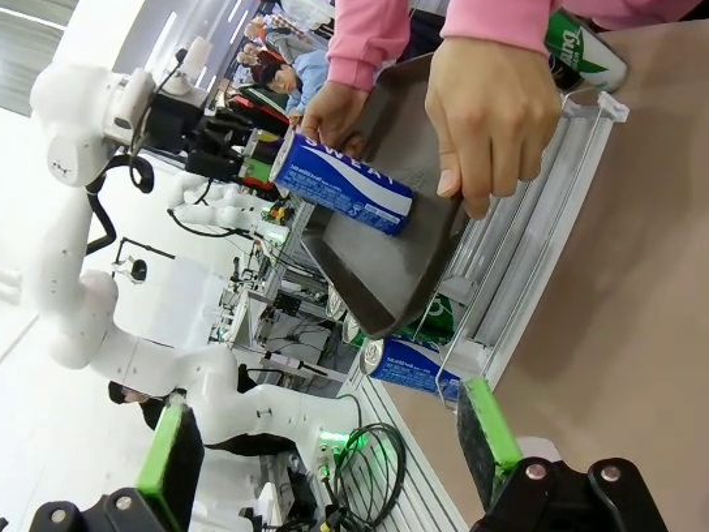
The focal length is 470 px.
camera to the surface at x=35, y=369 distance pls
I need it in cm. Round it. ~312 centimeters
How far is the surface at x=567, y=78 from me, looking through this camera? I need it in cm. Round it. ~52 centimeters
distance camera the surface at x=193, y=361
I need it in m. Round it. ~0.95 meters
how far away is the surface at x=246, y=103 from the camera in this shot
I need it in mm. ~4457 millimeters
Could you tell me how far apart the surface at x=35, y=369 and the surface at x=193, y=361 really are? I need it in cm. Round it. ~317 centimeters
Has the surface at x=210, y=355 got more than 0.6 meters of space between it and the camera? Yep
